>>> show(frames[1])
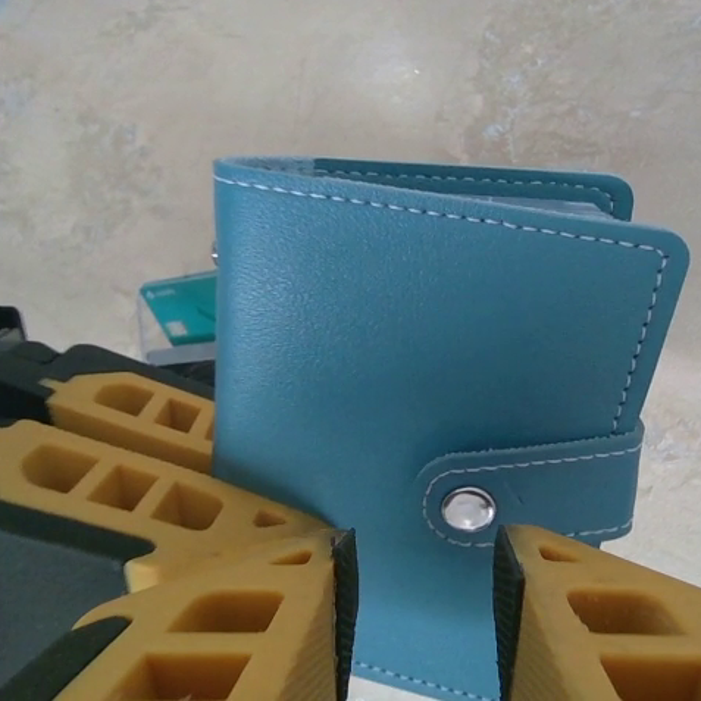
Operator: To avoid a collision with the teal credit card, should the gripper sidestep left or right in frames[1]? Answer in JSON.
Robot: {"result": "right"}
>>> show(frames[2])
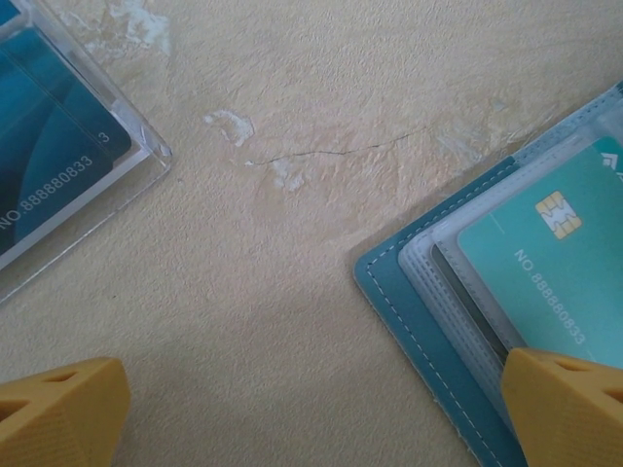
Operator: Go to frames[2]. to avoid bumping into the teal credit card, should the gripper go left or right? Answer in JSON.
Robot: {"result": "left"}
